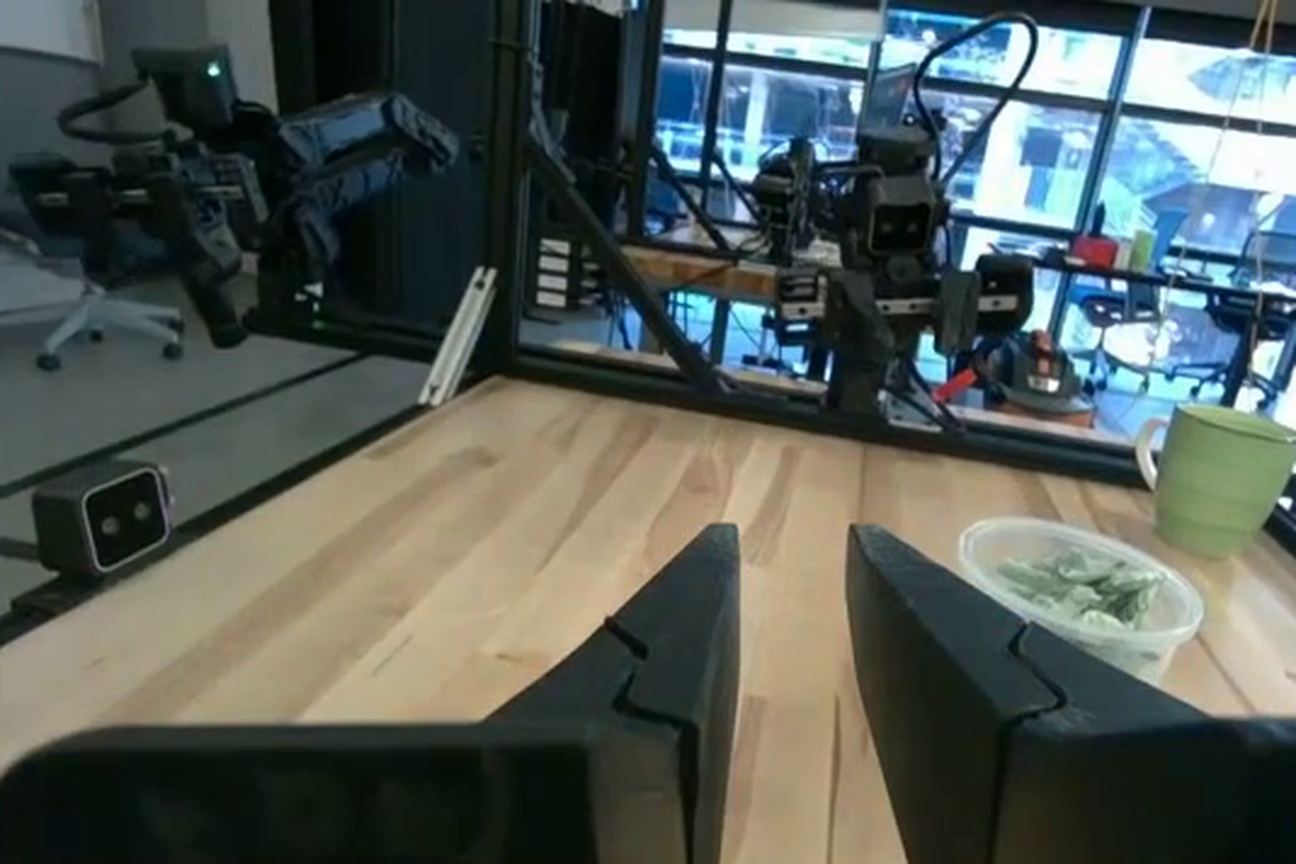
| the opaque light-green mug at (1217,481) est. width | 11.4 cm. |
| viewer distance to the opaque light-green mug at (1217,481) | 57.9 cm. |
